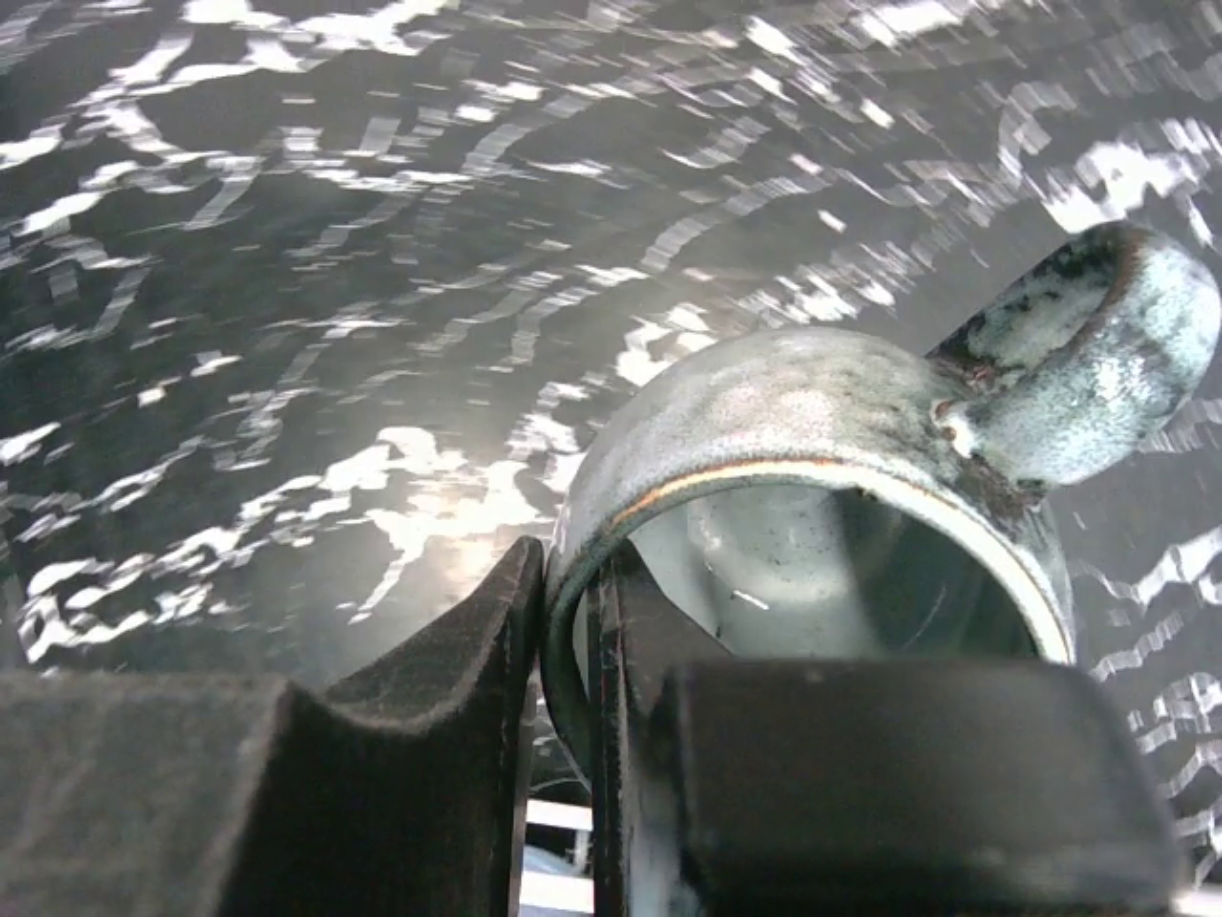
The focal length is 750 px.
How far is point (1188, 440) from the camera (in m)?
0.309
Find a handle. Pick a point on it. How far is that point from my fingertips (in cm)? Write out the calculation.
Where the fingertips would meet: pixel (571, 550), depth: about 14.9 cm
Handle: pixel (1083, 358), depth: about 9.7 cm
Forward = object depth - fingertip depth = 9.7 - 14.9 = -5.2 cm
Right of the fingertips: about 7.0 cm
Down from the fingertips: about -3.1 cm
Distance = sqrt(forward^2 + right^2 + down^2) = sqrt((-5.2)^2 + 7.0^2 + (-3.1)^2) = 9.3 cm
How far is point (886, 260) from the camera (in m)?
0.317
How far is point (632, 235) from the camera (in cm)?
32.6
